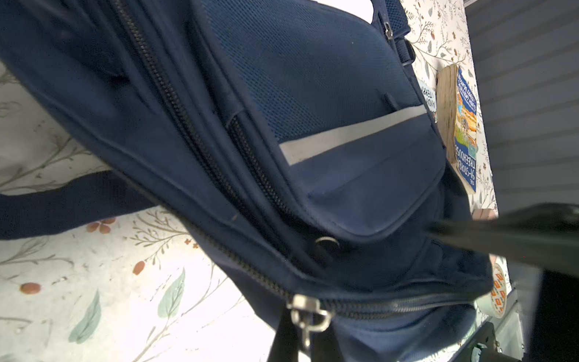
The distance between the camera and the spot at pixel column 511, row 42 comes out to 57.7 centimeters.
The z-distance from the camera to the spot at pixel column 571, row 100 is 50.0 centimeters.
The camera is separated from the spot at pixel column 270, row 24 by 12.6 centimeters.
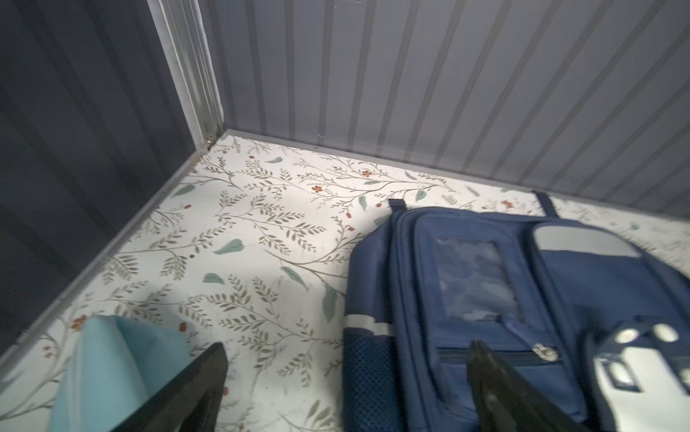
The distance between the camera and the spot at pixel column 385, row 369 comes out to 19.0 centimeters.
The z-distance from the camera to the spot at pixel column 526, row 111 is 38.7 centimeters.
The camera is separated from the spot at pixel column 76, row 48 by 24.4 centimeters.
